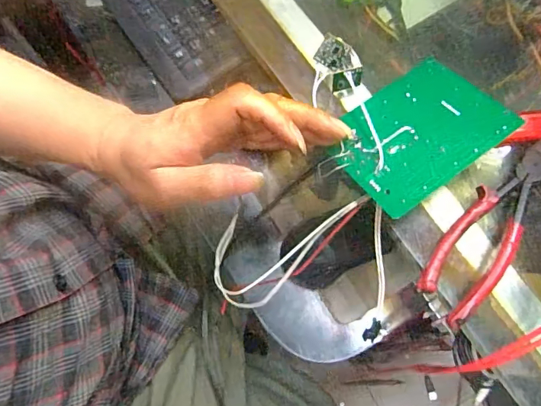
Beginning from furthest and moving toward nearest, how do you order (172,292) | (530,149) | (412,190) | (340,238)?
(172,292) > (340,238) > (530,149) > (412,190)

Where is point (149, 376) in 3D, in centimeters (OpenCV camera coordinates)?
(-12.1, 17.6, 46.6)

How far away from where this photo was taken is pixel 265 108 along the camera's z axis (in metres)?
0.284

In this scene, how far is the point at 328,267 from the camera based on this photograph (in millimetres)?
425

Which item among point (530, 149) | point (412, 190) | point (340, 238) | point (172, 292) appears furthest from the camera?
point (172, 292)

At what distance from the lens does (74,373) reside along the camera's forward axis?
34.7cm

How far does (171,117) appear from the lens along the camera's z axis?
313 mm

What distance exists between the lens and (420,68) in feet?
1.135

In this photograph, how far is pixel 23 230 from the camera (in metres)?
0.348

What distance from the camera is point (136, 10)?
0.530m

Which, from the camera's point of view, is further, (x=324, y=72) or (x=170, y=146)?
(x=324, y=72)

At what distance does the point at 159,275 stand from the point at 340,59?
0.300m

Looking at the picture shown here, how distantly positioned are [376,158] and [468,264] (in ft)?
0.325

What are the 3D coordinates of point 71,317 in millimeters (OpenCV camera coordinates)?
(-147, 85, 348)

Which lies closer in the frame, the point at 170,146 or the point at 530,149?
the point at 170,146

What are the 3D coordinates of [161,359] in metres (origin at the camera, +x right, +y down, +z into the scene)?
(-0.111, 0.161, 0.473)

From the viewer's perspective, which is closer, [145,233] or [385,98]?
[385,98]

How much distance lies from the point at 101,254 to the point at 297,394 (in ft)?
1.064

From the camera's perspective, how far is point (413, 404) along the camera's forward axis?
1079 mm

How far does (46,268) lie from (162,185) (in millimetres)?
107

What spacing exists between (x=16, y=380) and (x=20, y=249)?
0.087 metres

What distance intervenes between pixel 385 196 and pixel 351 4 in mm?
213

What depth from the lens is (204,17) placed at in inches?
20.16
